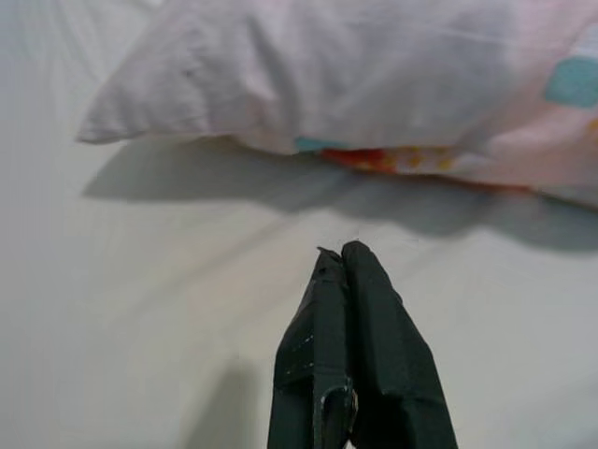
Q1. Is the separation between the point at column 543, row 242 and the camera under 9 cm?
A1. No

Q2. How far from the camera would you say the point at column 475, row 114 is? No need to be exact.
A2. Around 18 cm

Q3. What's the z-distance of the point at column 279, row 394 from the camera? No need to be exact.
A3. Around 7 cm

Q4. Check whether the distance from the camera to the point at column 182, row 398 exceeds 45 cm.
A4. No

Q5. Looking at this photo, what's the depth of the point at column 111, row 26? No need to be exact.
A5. Around 44 cm

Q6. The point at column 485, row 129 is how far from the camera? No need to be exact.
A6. Around 18 cm

